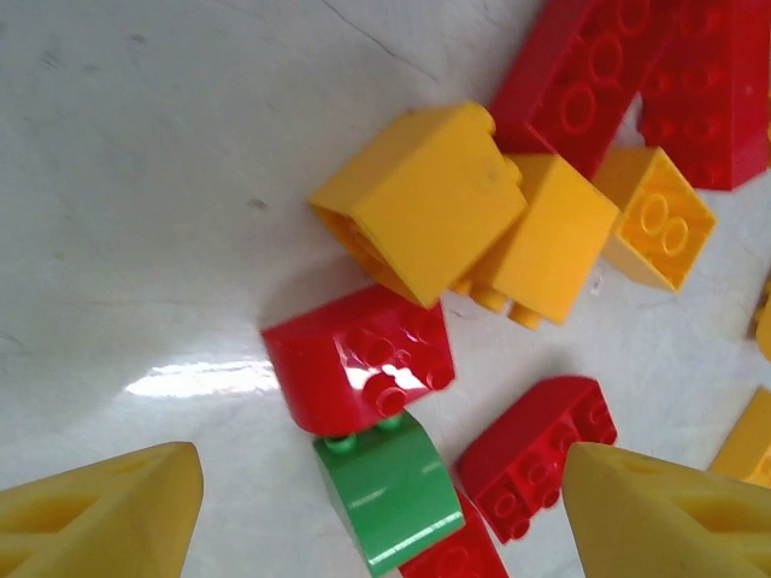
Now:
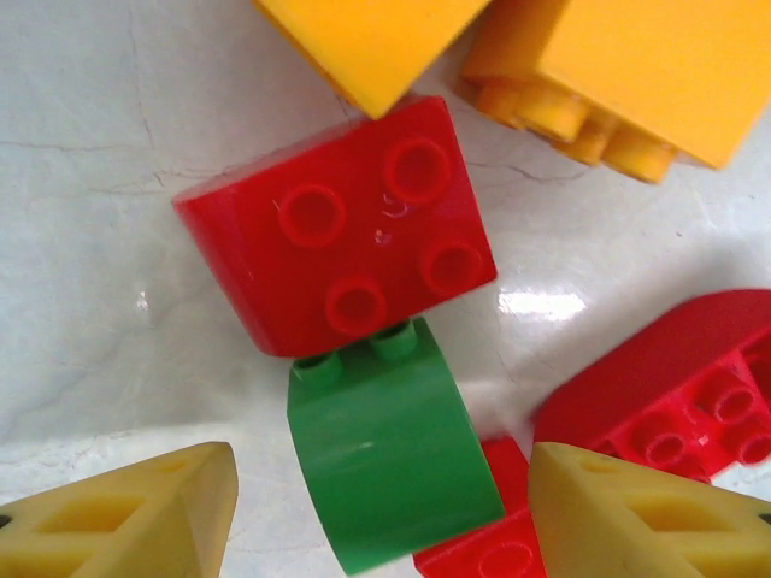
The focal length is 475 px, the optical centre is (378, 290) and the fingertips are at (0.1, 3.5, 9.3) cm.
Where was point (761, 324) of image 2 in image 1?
[577, 395]
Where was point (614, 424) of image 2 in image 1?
[509, 461]
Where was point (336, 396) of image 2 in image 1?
[359, 459]
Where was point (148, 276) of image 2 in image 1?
[233, 383]
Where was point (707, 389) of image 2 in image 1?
[555, 435]
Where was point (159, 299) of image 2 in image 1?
[237, 398]
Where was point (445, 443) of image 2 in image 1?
[428, 483]
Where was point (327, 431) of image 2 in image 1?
[357, 483]
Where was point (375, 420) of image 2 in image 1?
[386, 473]
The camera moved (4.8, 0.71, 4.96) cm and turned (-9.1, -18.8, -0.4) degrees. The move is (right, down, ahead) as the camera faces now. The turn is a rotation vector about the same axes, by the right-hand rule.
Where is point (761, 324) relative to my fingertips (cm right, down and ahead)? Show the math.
In image 1: (577, 395)
Lens distortion: small, but the shift is too small to rely on once the turn is undone
Estimated depth ≈ 9.4 cm
Right of the camera = (x - centre x) * depth / focal length = (761 - 378) * 9.4 / 475 = 7.6 cm
Down from the camera = (y - centre y) * depth / focal length = (324 - 290) * 9.4 / 475 = 0.7 cm
Offset = (right, down, depth) - fingertips = (7.6, 0.7, 9.4) - (0.1, 3.5, 9.3) = (7.5, -2.8, 0.1) cm
Between the fingers? no
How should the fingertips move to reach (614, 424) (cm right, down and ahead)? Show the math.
In image 1: (509, 461)
Lens distortion: small
Without the rotation = (509, 461) rotated by (9.1, 18.8, 0.4) degrees = (688, 401)
Shift in x = 688 - 614 = 74 px
Pixels from centre = 688 - 378 = 310 px
Depth = (focal length * move right - pixels from centre * move ahead) / shift = (475 * 4.8 - 310 * 4.96) / 74 = (2280 - 1537.6) / 74 = 742.4 / 74 = 10.0 cm
Right of the camera = (x - centre x) * depth / focal length = (614 - 378) * 10.0 / 475 = 5.0 cm
Down from the camera = (y - centre y) * depth / focal length = (424 - 290) * 10.0 / 475 = 2.8 cm
Offset = (right, down, depth) - fingertips = (5.0, 2.8, 10.0) - (0.1, 3.5, 9.3) = (4.9, -0.7, 0.7) cm
Between the fingers? maybe
